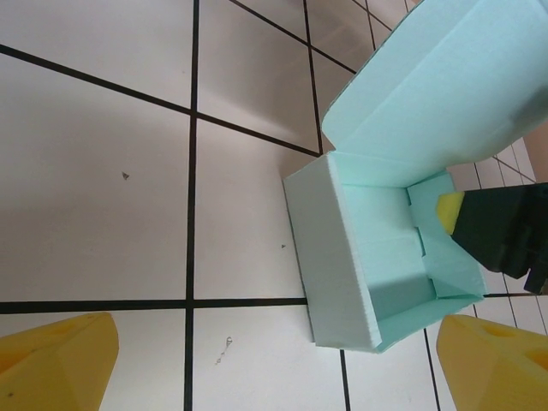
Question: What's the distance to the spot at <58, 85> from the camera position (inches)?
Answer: 5.7 in.

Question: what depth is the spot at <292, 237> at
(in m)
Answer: 0.206 m.

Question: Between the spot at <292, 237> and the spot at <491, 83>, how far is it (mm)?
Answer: 132 mm.

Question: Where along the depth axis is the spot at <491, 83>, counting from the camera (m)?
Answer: 0.169 m.

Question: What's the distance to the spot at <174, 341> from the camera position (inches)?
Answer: 5.7 in.

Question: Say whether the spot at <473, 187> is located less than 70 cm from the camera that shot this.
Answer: Yes.

